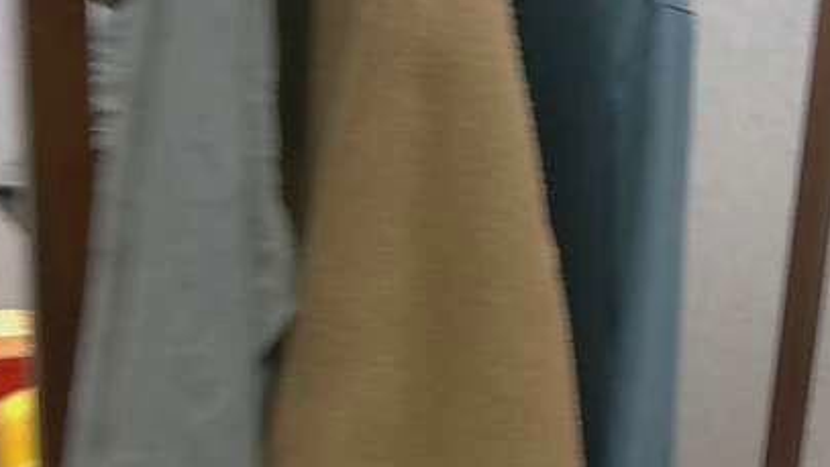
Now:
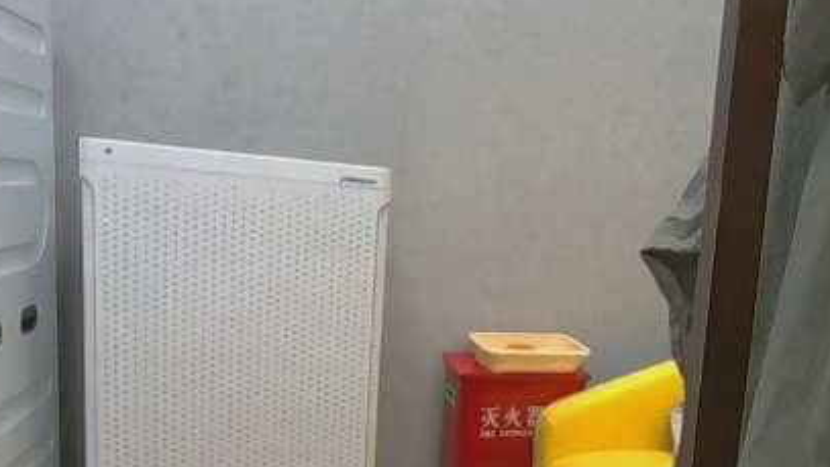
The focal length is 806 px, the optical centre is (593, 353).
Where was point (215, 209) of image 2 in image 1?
out of view
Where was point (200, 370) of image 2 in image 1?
out of view
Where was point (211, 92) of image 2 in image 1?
out of view
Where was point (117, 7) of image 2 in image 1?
out of view
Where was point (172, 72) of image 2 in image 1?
out of view
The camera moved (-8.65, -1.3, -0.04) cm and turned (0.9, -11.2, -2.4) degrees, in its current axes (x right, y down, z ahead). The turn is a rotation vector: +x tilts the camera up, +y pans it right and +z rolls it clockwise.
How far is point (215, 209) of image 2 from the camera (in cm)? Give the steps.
Match in image 1: out of view, so can't triangulate
Depth ≈ 139.5 cm
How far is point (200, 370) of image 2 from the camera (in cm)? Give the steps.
Match in image 1: out of view, so can't triangulate
Depth ≈ 142.6 cm
